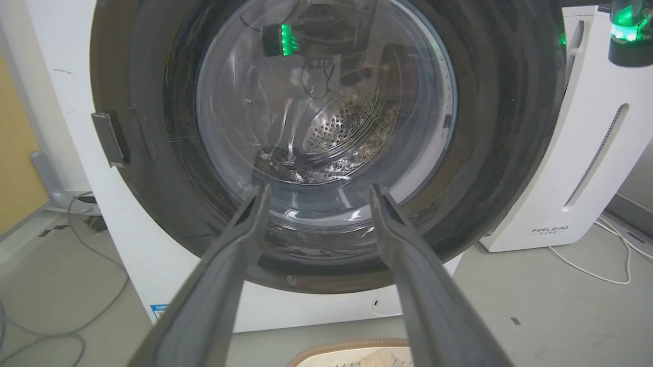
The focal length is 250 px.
the spot at pixel (x=290, y=325) observed depth: 53 cm
door (x, y): (x=509, y=128)
white FEELBIRD appliance visible: 1
